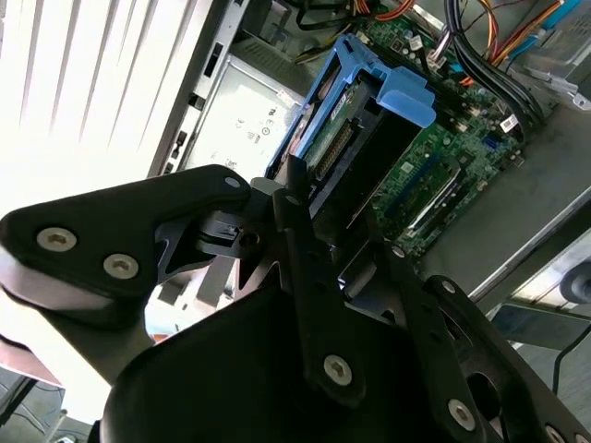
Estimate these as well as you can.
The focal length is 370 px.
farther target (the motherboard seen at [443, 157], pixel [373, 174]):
motherboard seen at [443, 157]
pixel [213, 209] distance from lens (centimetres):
10.1
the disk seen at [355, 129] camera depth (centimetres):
12.3
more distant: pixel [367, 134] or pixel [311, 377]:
pixel [367, 134]
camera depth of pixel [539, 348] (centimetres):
61.9
